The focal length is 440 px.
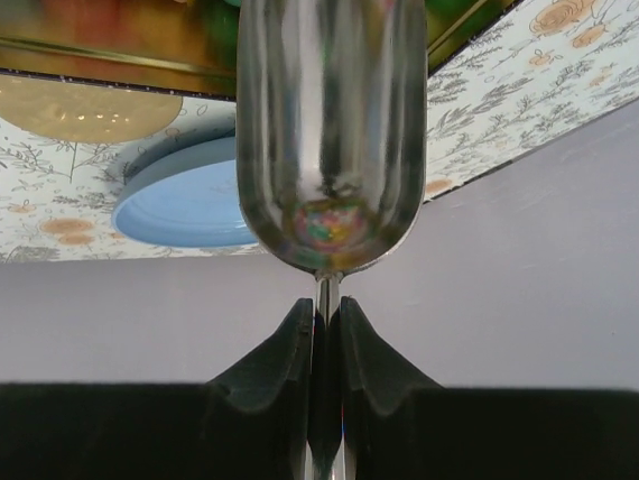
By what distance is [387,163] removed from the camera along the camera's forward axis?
13.9cm

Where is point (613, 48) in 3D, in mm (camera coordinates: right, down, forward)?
(184, -119, 267)

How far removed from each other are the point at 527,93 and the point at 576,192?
0.176m

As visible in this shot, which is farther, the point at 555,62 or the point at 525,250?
the point at 525,250

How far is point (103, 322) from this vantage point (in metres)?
0.520

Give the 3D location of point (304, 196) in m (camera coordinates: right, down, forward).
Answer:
(-0.005, -0.013, 0.137)

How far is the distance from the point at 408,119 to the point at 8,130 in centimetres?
21.5

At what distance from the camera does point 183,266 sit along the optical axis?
0.595 meters

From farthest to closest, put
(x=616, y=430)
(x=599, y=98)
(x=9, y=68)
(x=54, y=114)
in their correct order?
(x=599, y=98), (x=54, y=114), (x=9, y=68), (x=616, y=430)

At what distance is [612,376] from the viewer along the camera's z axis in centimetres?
39.8

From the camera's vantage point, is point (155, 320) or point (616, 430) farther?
point (155, 320)

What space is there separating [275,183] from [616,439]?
117 millimetres

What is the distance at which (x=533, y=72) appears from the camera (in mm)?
278

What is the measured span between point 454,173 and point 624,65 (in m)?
0.176

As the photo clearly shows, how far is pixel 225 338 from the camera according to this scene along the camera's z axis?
606 mm

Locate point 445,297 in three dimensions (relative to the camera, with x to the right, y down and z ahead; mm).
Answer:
(158, 72, 548)

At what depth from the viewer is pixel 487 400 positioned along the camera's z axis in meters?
0.033

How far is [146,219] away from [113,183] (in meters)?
0.052

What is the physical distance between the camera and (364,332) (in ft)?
0.334

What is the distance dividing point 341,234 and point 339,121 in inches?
1.37

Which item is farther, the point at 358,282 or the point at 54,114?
the point at 358,282

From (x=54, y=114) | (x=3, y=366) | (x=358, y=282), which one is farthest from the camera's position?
(x=358, y=282)

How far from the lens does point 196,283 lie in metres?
0.602
